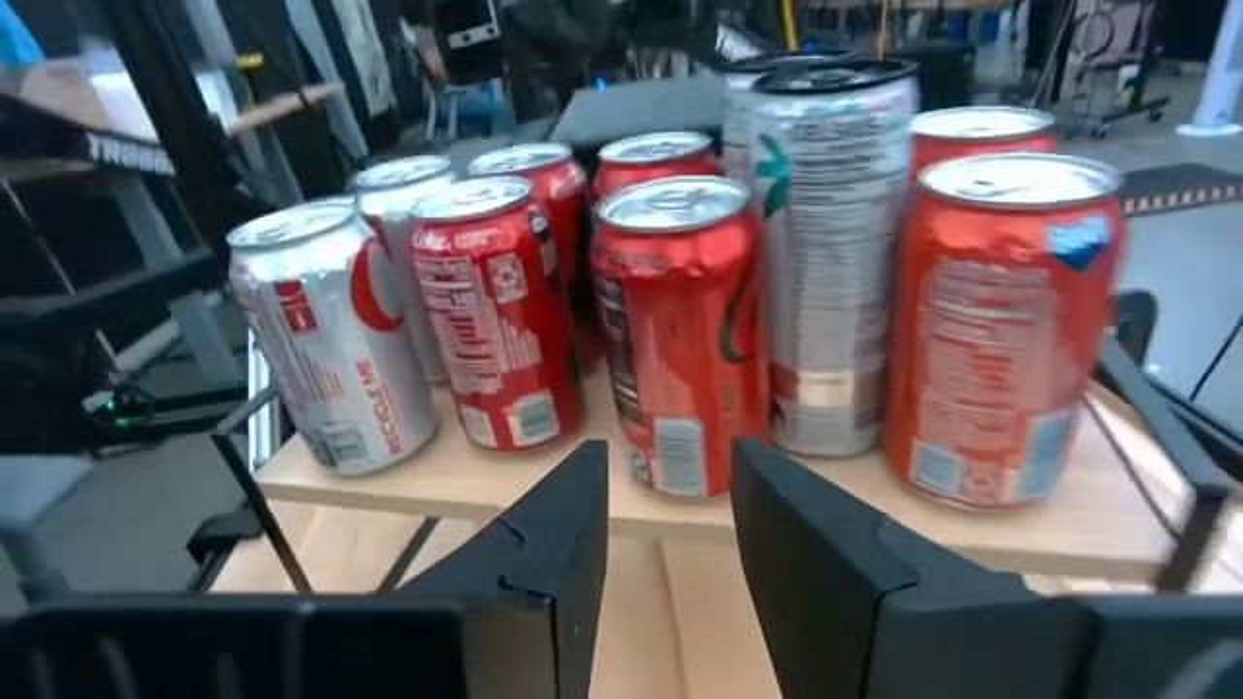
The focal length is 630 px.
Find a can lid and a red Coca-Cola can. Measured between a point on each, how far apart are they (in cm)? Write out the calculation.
Can lid: pixel (671, 204), depth ≈ 22.4 cm
Red Coca-Cola can: pixel (480, 245), depth ≈ 25.2 cm
Offset across the image ≈ 7.5 cm
Depth offset = 25.2 - 22.4 = 2.8 cm
Distance = sqrt(offset across the image^2 + depth offset^2) = sqrt(7.5^2 + 2.8^2) = 8.0 cm
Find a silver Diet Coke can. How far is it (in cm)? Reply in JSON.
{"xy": [395, 183], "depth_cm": 31.9}
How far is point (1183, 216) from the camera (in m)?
2.674
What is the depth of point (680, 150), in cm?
28.8
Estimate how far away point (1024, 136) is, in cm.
24.9
